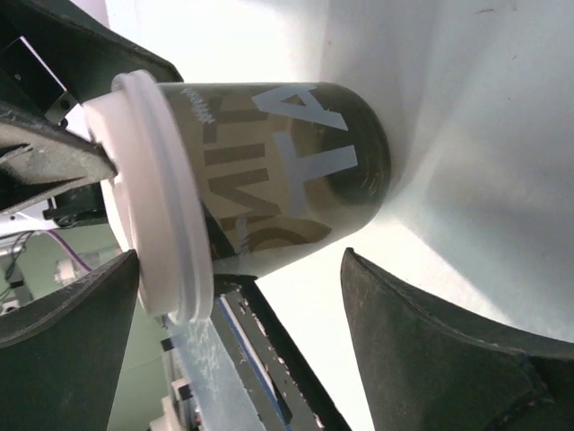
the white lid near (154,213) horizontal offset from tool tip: 2.3 centimetres left
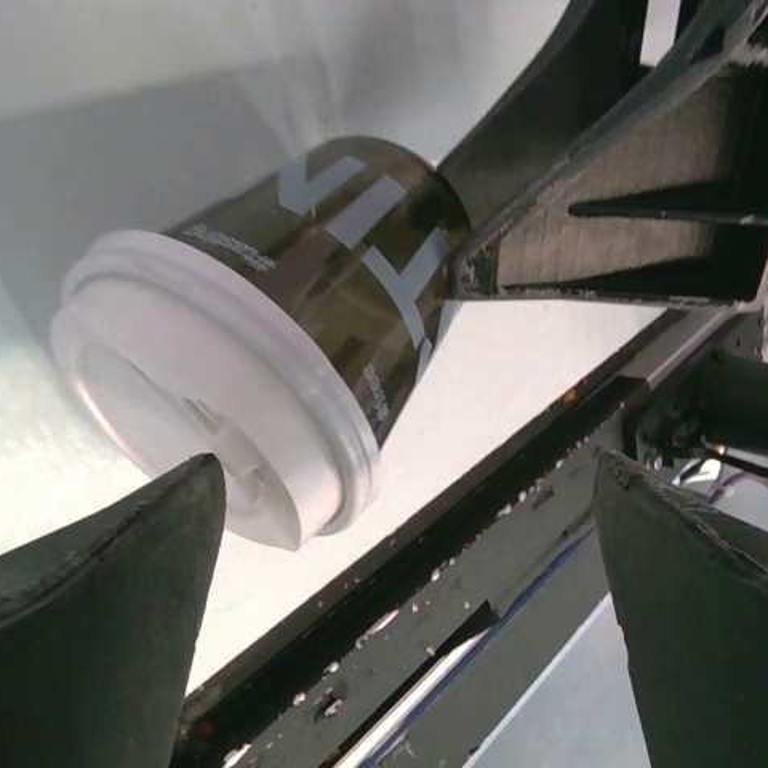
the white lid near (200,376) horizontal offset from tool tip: 3.9 centimetres left
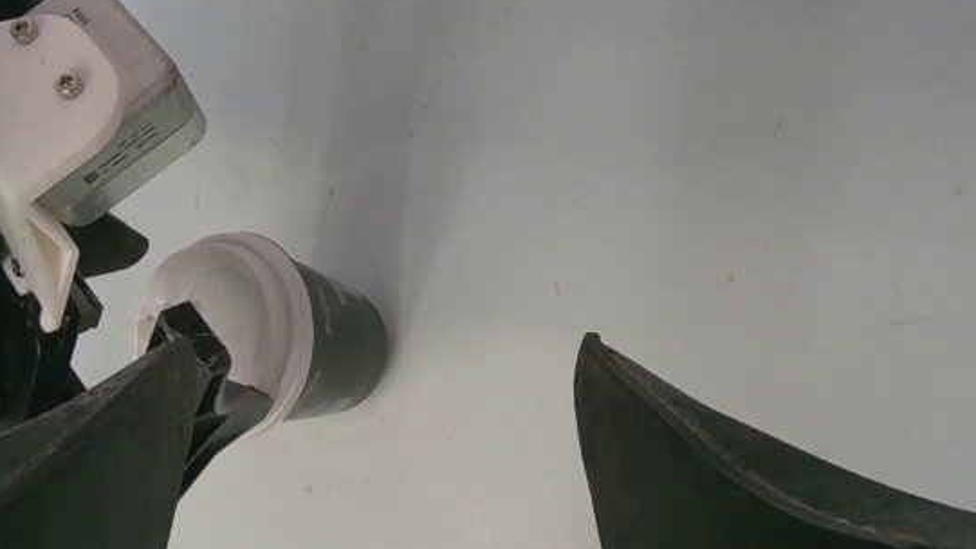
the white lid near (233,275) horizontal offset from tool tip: 6.4 centimetres left
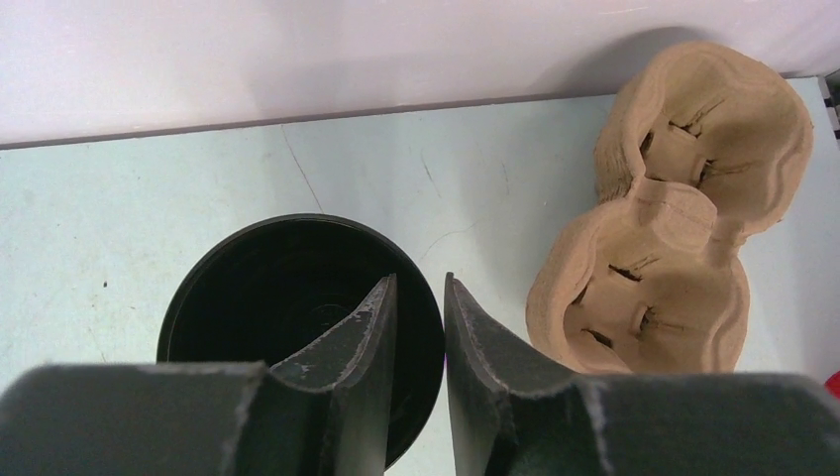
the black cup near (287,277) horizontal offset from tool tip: 5.4 centimetres left
